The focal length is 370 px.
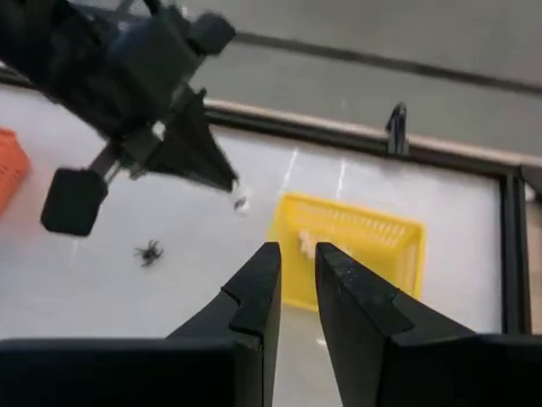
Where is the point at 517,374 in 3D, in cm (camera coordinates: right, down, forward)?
(2.4, 1.7, 3.6)

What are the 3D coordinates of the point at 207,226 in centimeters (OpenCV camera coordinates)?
(-7.6, 2.8, 44.1)

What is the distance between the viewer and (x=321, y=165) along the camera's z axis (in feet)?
1.556

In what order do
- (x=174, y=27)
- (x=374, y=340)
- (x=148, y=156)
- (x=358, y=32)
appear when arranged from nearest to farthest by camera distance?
(x=374, y=340)
(x=174, y=27)
(x=148, y=156)
(x=358, y=32)

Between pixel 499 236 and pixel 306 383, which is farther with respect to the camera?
pixel 499 236

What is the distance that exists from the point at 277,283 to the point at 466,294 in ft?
1.272

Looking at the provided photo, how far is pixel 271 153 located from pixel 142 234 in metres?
0.191

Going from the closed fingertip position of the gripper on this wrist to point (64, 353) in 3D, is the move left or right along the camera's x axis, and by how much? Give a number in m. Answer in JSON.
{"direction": "left", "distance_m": 0.030}

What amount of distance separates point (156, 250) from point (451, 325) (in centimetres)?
40.3

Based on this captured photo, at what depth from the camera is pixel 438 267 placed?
0.409m

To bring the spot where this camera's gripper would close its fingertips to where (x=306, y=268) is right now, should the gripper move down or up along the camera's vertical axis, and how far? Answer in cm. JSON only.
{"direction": "down", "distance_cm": 5.4}

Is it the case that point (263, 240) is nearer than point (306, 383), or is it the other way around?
point (306, 383)

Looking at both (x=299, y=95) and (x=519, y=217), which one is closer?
(x=519, y=217)

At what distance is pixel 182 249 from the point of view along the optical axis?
430 millimetres

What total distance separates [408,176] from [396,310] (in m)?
0.426

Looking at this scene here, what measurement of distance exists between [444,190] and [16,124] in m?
0.592

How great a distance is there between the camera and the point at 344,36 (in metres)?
1.804

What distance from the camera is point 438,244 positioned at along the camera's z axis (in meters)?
0.421

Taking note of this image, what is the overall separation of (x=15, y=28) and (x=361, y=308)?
9.61 inches

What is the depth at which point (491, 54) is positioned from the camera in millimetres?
1734

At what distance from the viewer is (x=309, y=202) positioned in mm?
393

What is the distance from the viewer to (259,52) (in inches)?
69.58

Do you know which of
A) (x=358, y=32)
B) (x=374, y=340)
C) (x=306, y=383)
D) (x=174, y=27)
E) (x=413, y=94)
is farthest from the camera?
(x=358, y=32)

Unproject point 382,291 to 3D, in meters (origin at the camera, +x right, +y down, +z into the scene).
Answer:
(0.023, 0.018, 0.075)

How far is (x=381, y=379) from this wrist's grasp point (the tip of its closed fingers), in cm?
4.8

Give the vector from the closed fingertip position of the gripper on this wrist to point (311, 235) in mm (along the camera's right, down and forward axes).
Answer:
(35, 18, 312)

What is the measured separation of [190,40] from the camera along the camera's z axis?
0.839 ft
